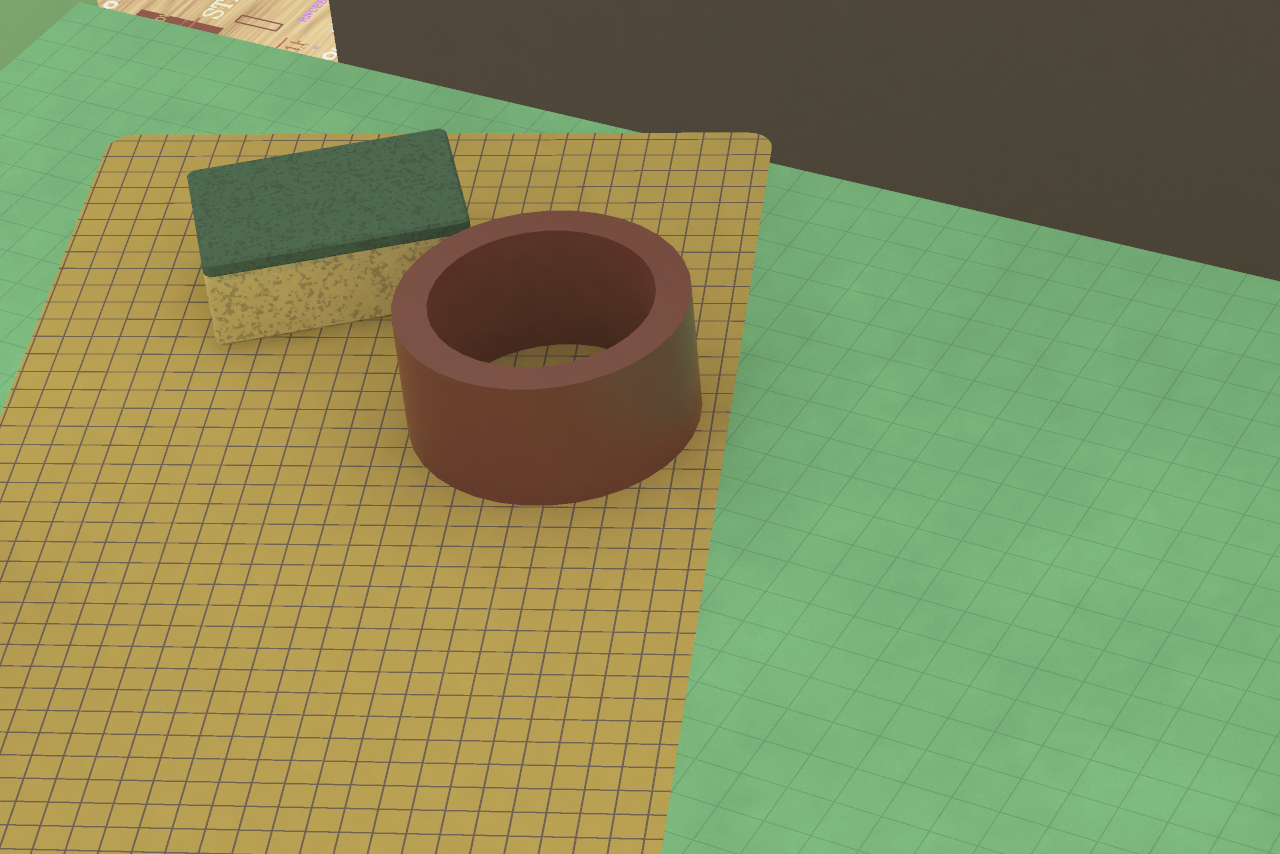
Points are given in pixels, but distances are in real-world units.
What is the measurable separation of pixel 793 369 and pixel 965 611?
0.457 feet

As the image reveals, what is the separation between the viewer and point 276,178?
4.465 feet

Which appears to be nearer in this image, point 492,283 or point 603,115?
point 492,283

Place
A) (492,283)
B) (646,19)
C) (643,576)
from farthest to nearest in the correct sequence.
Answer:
(646,19) → (492,283) → (643,576)

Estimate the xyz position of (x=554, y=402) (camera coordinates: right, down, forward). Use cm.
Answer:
(-2.7, -0.8, 123.6)

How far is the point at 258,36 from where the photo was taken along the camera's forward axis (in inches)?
126.60

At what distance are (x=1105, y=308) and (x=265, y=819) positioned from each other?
1.166 feet

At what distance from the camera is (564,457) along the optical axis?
1249mm

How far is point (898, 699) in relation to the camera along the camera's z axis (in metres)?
1.174

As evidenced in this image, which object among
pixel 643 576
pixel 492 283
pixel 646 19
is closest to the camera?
pixel 643 576

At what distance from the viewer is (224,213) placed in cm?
134.6

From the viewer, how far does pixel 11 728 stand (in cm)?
119.7

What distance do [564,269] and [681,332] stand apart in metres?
0.070

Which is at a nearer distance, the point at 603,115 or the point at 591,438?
the point at 591,438

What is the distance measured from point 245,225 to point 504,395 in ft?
0.500

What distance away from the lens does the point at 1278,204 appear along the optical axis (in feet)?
5.045

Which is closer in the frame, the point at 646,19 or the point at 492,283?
the point at 492,283

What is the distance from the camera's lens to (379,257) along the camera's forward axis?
1.334 m

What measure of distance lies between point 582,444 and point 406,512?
64 millimetres

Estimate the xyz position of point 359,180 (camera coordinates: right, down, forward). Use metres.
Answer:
(-0.098, -0.087, 1.356)

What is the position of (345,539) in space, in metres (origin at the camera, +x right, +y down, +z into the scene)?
(-0.096, 0.037, 1.256)

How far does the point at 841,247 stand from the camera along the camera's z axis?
53.63 inches

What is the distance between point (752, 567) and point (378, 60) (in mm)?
569
